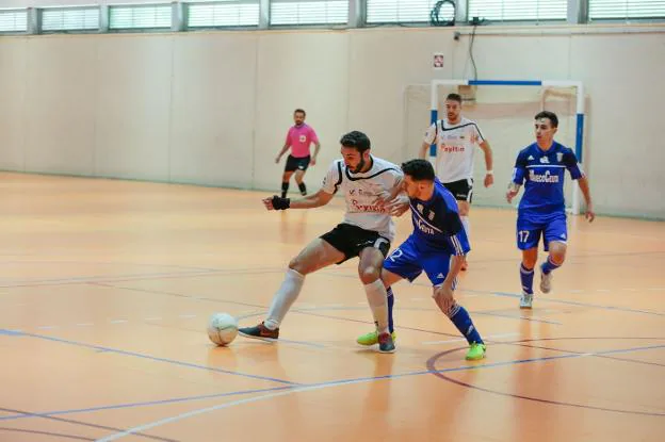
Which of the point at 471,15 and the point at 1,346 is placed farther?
the point at 471,15

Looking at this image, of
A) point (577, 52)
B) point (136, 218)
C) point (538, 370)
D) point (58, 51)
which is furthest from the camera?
point (58, 51)

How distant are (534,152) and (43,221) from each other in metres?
11.3

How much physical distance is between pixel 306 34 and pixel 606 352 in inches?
863

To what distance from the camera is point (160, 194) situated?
29141 mm

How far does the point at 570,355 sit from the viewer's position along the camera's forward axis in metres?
9.50

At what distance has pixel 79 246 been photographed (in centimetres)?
1705

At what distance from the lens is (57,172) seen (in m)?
36.7

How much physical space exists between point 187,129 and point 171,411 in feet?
86.8

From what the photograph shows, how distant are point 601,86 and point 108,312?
56.6ft

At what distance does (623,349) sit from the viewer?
981 centimetres

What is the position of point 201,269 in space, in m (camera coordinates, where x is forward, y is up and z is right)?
(14.65, -0.60, -1.60)

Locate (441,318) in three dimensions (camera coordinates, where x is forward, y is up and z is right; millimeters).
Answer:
(11234, -921, 1027)

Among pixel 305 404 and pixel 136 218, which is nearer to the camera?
pixel 305 404

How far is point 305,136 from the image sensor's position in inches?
1069

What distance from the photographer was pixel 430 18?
28.5 metres

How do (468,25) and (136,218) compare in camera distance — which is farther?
(468,25)

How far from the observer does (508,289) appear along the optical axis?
44.8 ft

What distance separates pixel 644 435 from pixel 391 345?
9.58 feet

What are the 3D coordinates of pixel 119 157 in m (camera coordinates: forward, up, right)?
(35.06, 1.88, -6.24)

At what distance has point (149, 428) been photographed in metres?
6.67

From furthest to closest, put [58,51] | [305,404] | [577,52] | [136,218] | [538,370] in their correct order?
[58,51] > [577,52] > [136,218] > [538,370] > [305,404]

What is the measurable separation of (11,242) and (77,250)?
1.41 metres
